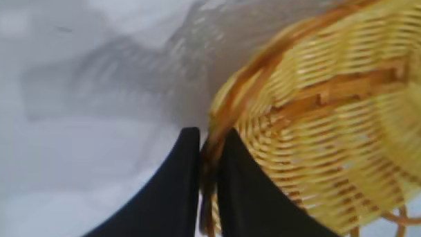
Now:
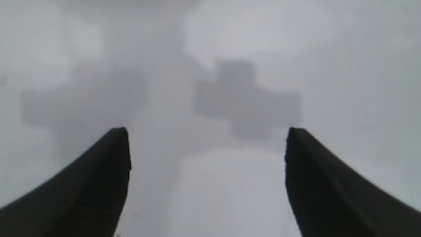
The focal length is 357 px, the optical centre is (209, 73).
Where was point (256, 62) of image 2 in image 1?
out of view
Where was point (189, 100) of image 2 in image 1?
out of view
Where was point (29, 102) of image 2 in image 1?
out of view
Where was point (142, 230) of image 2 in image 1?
out of view
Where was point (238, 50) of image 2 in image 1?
out of view
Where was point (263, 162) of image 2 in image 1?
out of view
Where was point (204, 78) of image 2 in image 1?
out of view
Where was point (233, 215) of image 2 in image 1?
out of view
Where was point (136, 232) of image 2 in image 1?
out of view
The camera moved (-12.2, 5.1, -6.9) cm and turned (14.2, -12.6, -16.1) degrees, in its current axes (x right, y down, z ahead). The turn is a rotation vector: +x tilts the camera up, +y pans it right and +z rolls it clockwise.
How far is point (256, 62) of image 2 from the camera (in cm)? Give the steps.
In image 1: out of view, so can't triangulate
Depth ~ 21.8 cm
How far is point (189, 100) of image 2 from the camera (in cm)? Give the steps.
In image 1: out of view, so can't triangulate
Depth ~ 22.0 cm
